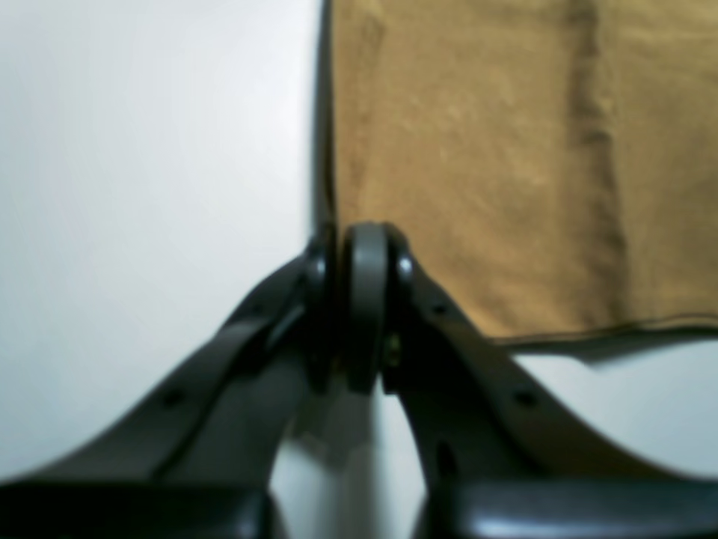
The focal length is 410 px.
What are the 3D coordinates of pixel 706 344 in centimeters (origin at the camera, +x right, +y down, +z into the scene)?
(10.8, 2.3, 12.6)

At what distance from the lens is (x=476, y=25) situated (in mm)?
122

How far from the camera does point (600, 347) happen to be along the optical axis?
0.395 feet

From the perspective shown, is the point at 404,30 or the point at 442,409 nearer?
the point at 442,409

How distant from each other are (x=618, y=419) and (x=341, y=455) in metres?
0.082

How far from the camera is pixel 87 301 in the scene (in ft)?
0.327

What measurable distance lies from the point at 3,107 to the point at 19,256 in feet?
0.126

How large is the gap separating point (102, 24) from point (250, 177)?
0.185ft

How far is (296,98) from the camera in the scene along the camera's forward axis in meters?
0.113

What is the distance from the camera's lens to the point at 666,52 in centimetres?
13.3

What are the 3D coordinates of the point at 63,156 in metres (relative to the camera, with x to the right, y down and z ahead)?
(-0.075, -0.029, 0.102)

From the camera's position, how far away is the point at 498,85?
12.2 centimetres

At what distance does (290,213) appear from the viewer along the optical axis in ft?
0.359

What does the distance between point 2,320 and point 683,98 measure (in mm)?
206

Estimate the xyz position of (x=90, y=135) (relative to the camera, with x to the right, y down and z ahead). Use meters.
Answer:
(-0.069, -0.034, 0.103)

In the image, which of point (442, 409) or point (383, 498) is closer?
point (442, 409)

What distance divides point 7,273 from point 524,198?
13.7 cm

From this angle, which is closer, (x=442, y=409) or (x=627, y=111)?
(x=442, y=409)

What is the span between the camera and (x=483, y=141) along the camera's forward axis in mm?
119

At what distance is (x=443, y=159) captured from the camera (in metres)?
0.116

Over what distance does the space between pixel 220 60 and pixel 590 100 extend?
0.108 meters
